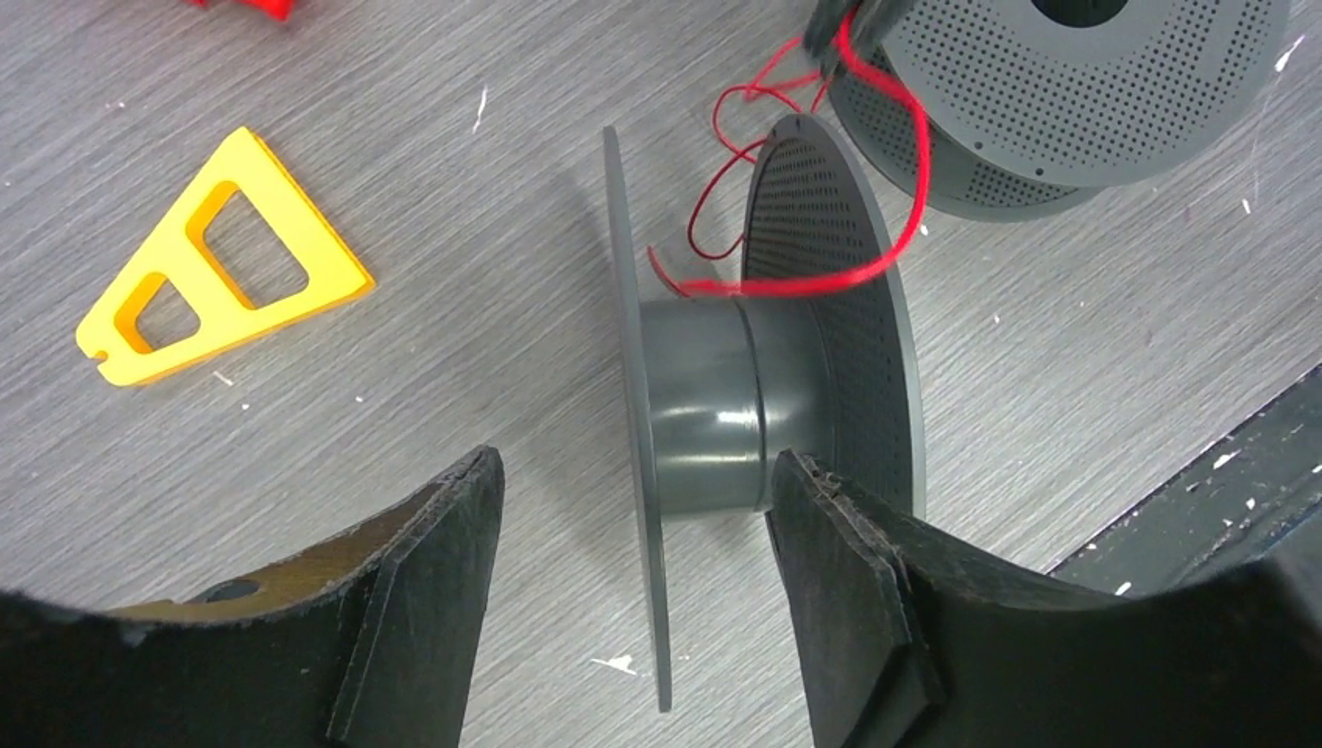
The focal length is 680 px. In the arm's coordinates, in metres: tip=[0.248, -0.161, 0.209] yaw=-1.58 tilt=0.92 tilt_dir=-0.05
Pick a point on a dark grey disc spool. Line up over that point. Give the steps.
Dark grey disc spool: at (1085, 92)
Where the gripper would land: (630, 429)
Offset right in the picture: about 0.200 m
Offset up in the picture: about 0.151 m
Picture right, in the arm's axes = (cos(yaw), sin(yaw)) = (cos(-1.58), sin(-1.58)) = (-0.009, -1.000)
Picture up, in the arm's axes = (-sin(yaw), cos(yaw)) = (1.000, -0.009)
Move = offset right * picture right + offset up * picture up = 0.200 * (-0.009, -1.000) + 0.151 * (1.000, -0.009) = (0.149, -0.201) m
New position = tip + move = (0.248, -0.161) + (0.149, -0.201) = (0.397, -0.362) m
Length of the move = sqrt(0.149^2 + (-0.201)^2) = 0.250 m
Lined up before moving (within 0.02 m)? 0.250 >= 0.02, so no
